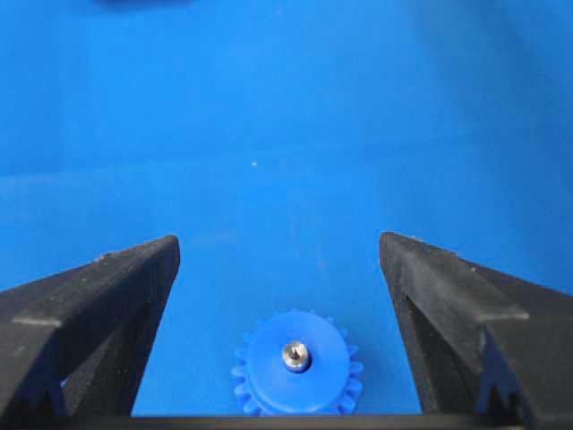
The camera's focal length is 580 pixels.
Can you estimate how wide the shaft actually is? Use a full sentence. Answer: The shaft has a width of 13 millimeters.
Which is the more distant of the tabletop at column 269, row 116 and the small gear? Use a full sentence. Answer: Between the tabletop and the small gear, the one lying at greater depth is the tabletop.
Quick one: depth of the shaft? Use a full sentence. Answer: The shaft has a depth from the camera of 270 millimeters.
